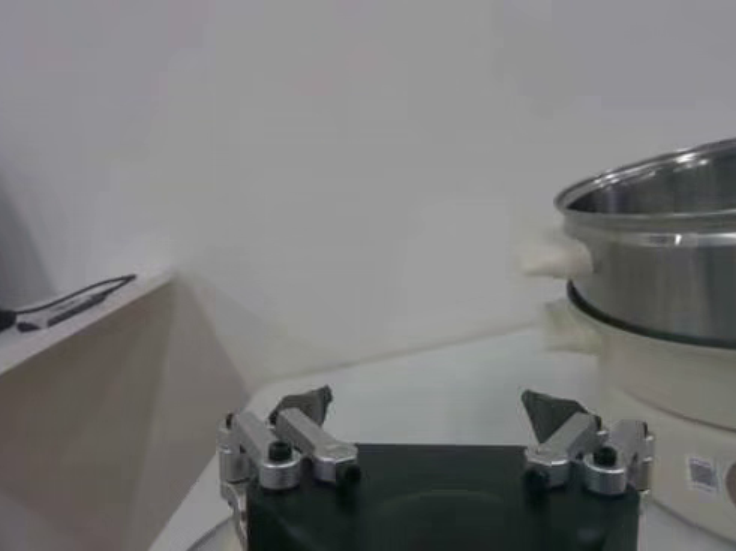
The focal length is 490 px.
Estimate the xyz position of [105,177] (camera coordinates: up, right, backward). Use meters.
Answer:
(0.138, -0.367, -0.725)

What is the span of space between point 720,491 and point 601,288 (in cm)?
13.8

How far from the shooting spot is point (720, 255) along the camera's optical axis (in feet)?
0.736

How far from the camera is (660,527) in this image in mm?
321

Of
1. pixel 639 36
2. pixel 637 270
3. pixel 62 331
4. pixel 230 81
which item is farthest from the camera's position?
pixel 230 81

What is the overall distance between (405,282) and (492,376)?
185 millimetres

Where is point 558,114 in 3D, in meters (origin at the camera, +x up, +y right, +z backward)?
(0.206, 0.244, -0.611)

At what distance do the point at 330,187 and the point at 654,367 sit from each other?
19.27 inches

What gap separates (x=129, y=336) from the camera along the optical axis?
2.572ft

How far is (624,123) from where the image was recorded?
600 mm

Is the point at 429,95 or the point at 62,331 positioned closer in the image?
the point at 62,331

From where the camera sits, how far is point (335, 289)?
717 mm

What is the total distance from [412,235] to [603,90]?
0.305 meters

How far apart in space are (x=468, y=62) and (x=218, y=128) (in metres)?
0.343

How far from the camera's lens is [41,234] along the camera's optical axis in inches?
29.99

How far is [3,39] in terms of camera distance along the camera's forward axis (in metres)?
0.699

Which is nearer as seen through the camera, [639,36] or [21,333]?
[21,333]

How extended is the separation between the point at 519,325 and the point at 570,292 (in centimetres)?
33.9

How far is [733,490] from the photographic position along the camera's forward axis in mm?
265

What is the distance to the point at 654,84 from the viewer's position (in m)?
0.583

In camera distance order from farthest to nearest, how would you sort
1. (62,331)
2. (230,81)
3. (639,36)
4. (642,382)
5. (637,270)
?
(230,81) > (639,36) > (62,331) > (642,382) > (637,270)

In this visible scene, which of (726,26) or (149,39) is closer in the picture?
(726,26)

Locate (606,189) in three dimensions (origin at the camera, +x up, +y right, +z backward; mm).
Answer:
(74, 205, -407)
